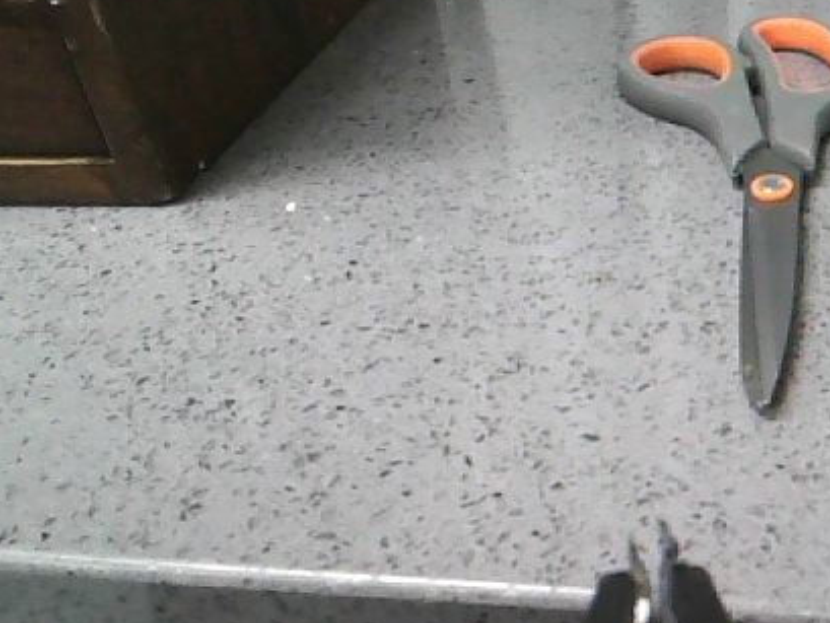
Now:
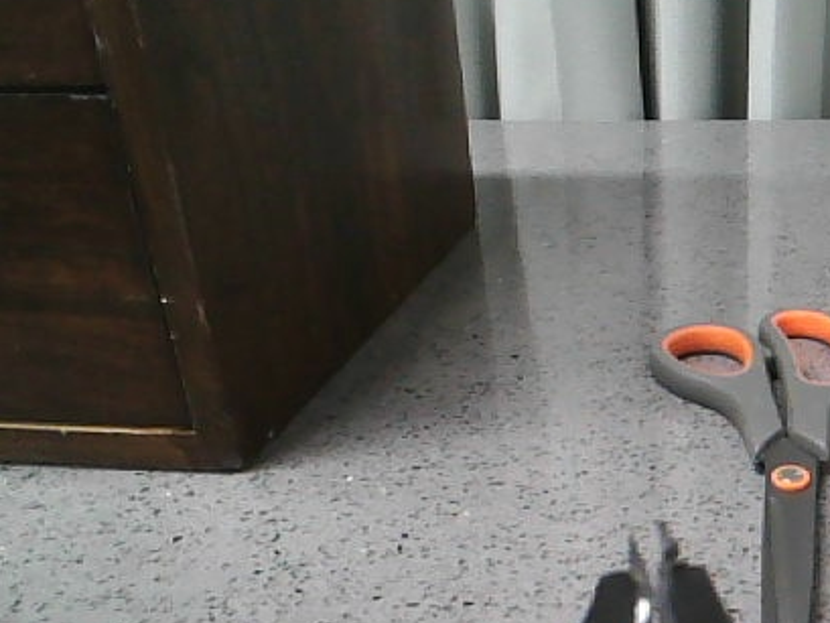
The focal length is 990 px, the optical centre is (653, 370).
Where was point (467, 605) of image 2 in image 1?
[423, 327]
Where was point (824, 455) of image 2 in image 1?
[809, 165]
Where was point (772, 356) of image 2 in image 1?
[753, 66]
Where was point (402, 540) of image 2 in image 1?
[351, 267]
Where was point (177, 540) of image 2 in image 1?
[106, 274]
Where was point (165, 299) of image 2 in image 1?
[54, 0]
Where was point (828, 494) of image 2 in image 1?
[813, 206]
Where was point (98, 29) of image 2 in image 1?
out of view
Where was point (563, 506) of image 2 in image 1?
[524, 229]
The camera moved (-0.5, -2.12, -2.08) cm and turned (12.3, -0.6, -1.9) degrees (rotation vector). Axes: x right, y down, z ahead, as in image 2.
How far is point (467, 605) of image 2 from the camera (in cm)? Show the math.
Same point in image 1: (423, 327)
Lens distortion: small
Corrected for the turn = (423, 327) rotated by (-12.3, 0.6, 1.9) degrees = (429, 533)
Shift in y = 533 - 605 = -72 px
Pixels from centre = 533 - 370 = 163 px
Depth = (focal length * move down - pixels from centre * move ahead) / shift = (990 * (-2.12) - 163 * (-2.08)) / (-72) = (-2098.8 - (-339.04)) / (-72) = -1759.76 / (-72) = 24.4 cm
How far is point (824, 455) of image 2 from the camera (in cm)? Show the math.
Same point in image 1: (809, 165)
Lens distortion: small
Corrected for the turn = (809, 165) rotated by (-12.3, 0.6, 1.9) degrees = (820, 386)
Shift in y = 386 - 455 = -69 px
Pixels from centre = 386 - 370 = 16 px
Depth = (focal length * move down - pixels from centre * move ahead) / shift = (990 * (-2.12) - 16 * (-2.08)) / (-69) = (-2098.8 - (-33.28)) / (-69) = -2065.52 / (-69) = 29.9 cm
